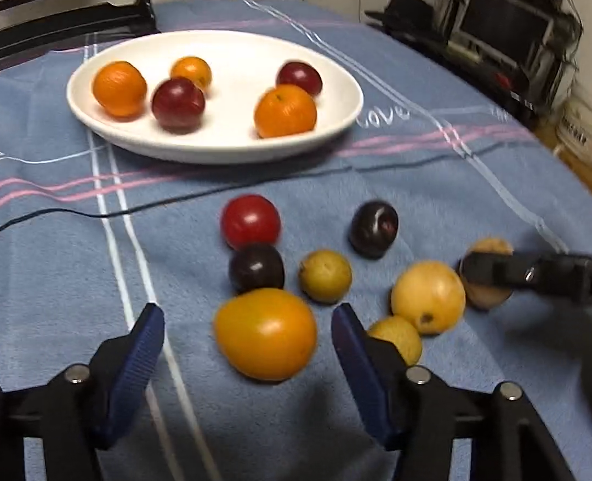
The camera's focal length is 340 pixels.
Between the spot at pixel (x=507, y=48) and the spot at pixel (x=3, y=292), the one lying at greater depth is the spot at pixel (x=507, y=48).
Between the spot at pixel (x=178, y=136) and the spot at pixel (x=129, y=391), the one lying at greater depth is the spot at pixel (x=178, y=136).
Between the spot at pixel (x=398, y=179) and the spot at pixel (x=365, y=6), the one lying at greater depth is the spot at pixel (x=365, y=6).
